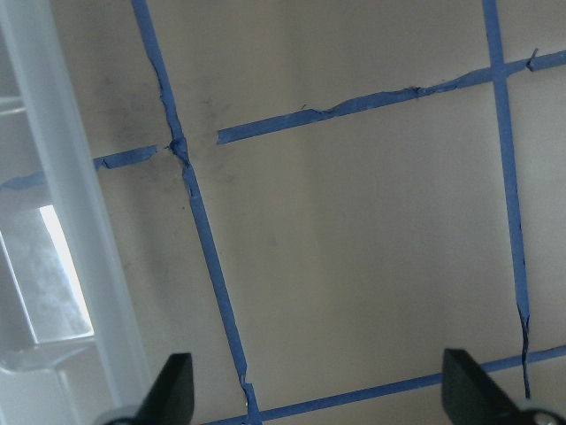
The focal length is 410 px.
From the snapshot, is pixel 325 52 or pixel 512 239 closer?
pixel 325 52

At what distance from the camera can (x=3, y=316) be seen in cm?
32.7

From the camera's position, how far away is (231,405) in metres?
0.351

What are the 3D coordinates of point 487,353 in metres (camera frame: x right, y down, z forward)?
(0.170, 0.122, 0.347)

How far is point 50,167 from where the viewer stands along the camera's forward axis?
0.992 feet

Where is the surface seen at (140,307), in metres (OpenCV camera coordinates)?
(-0.119, 0.079, 0.329)

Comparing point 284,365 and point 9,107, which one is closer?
point 9,107

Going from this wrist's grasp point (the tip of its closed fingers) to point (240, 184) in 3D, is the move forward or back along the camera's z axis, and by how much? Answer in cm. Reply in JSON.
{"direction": "forward", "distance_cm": 15.0}

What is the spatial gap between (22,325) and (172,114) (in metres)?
0.211

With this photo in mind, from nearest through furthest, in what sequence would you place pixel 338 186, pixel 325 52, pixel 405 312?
pixel 325 52 < pixel 338 186 < pixel 405 312

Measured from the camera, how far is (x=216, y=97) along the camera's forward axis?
0.967 feet

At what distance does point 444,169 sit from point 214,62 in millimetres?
187

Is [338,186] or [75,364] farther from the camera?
[75,364]

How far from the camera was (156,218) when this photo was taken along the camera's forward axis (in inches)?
12.33

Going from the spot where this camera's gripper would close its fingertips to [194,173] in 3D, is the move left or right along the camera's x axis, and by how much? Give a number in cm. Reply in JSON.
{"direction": "left", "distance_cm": 8.1}

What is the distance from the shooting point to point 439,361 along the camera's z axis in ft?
1.140

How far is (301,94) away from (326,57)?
31 mm

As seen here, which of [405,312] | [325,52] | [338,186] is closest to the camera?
[325,52]

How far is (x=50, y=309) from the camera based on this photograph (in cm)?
32.7

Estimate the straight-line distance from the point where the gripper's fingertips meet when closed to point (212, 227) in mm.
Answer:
177

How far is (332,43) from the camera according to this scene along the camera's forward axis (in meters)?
0.289

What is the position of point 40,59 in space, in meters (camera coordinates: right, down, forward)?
(-0.174, -0.105, 0.286)

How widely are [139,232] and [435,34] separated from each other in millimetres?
262

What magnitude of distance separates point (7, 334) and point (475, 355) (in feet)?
1.277

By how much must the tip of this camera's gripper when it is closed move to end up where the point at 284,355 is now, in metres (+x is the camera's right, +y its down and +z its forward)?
(-0.014, 0.062, 0.182)

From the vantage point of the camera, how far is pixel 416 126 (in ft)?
0.994

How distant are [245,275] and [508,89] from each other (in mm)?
242
